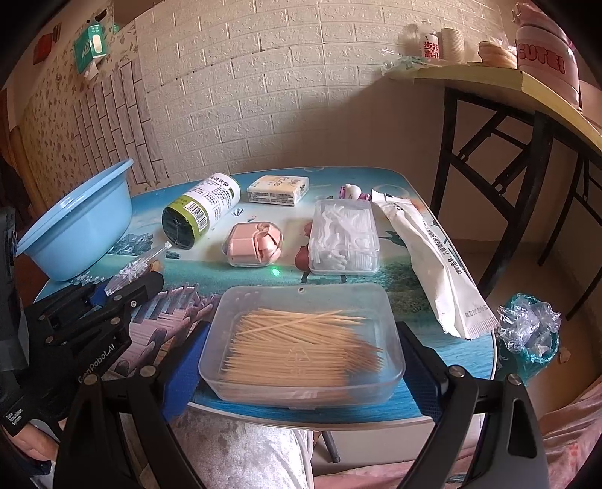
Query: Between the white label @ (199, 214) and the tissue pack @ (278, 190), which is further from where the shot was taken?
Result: the tissue pack
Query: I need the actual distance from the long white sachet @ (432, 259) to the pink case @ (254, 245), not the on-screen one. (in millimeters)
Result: 132 millimeters
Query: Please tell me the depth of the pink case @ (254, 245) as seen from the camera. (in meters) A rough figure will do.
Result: 0.17 meters
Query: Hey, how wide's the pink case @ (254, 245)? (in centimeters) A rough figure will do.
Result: 5 centimeters
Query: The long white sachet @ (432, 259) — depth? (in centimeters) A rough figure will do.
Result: 14 centimeters
